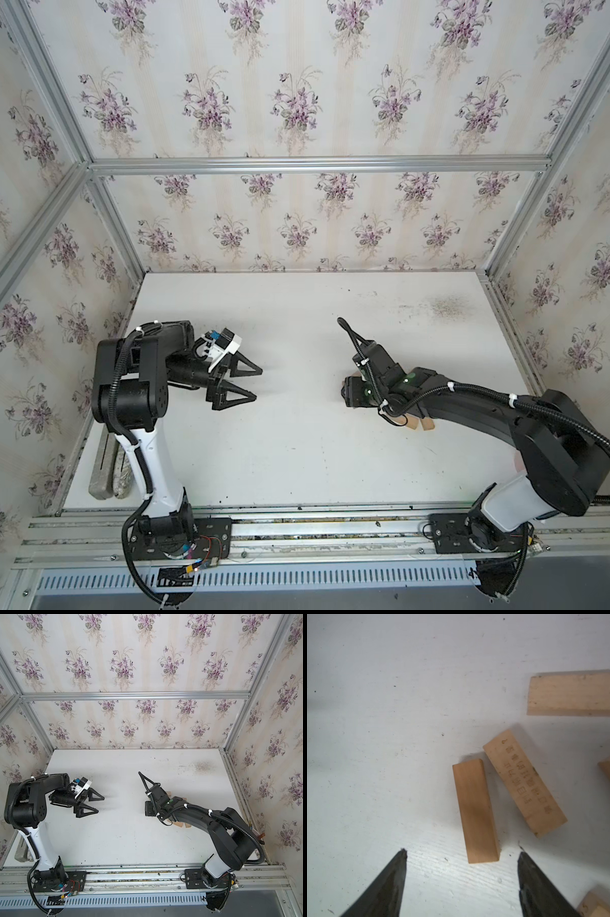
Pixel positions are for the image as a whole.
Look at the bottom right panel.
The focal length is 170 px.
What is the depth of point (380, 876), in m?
0.07
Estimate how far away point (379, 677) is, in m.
0.19
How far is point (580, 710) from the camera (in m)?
0.12
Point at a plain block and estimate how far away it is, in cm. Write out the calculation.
Position in the image: (475, 811)
Opposite edges: (460, 814), (492, 809)
Span in the image = sqrt((492 - 460)^2 + (814 - 809)^2) = 32 px
True span ≈ 2.5 cm
Depth = focal length * true span / span in the image = 170 * 2.5 / 32 = 13.3 cm
